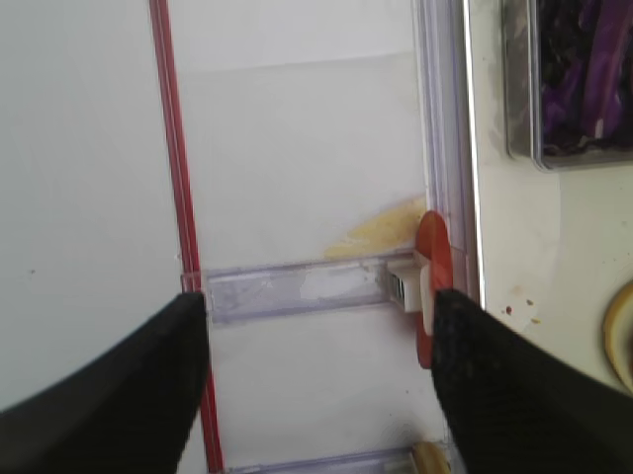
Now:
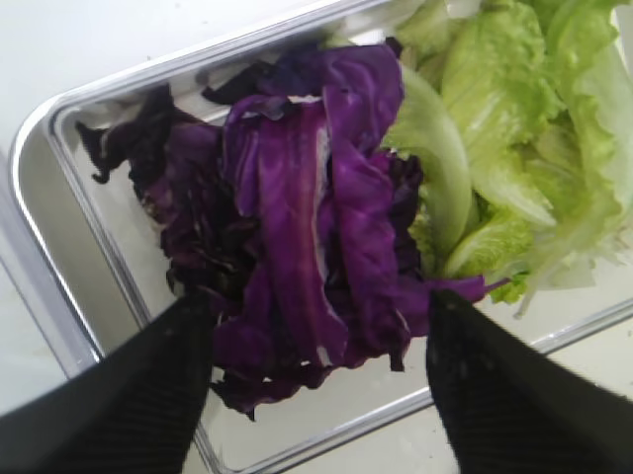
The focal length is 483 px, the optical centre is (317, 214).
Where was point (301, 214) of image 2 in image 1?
[619, 32]
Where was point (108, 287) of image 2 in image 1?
[463, 69]
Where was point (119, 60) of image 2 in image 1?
out of view
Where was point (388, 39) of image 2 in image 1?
out of view
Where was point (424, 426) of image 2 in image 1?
[617, 235]
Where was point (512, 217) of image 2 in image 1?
out of view
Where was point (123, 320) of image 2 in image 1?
[463, 92]
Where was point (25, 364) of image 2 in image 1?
[399, 102]
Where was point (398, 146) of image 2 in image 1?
out of view
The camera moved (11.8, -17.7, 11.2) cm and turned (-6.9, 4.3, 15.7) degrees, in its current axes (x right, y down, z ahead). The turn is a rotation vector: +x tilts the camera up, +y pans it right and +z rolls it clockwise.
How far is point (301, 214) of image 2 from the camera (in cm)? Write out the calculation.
Match in image 1: (619, 32)
Lens distortion: small
Corrected for the turn = (619, 32) rotated by (6.9, -4.3, -15.7) degrees = (520, -102)
Parallax in y = -102 - 214 = -316 px
Pixels from centre = -102 - 214 = -316 px
Depth = (focal length · move down - pixels from centre · move ahead) / parallax = (483 · (-17.7) - (-316) · 11.2) / (-316) = (-8549.1 - (-3539.2)) / (-316) = -5009.9 / (-316) = 15.9 cm
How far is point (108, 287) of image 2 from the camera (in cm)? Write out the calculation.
Match in image 1: (463, 69)
Lens distortion: small
Corrected for the turn = (463, 69) rotated by (6.9, -4.3, -15.7) degrees = (377, -24)
Parallax in y = -24 - 287 = -311 px
Pixels from centre = -24 - 214 = -238 px
Depth = (focal length · move down - pixels from centre · move ahead) / parallax = (483 · (-17.7) - (-238) · 11.2) / (-311) = (-8549.1 - (-2665.6)) / (-311) = -5883.5 / (-311) = 18.9 cm
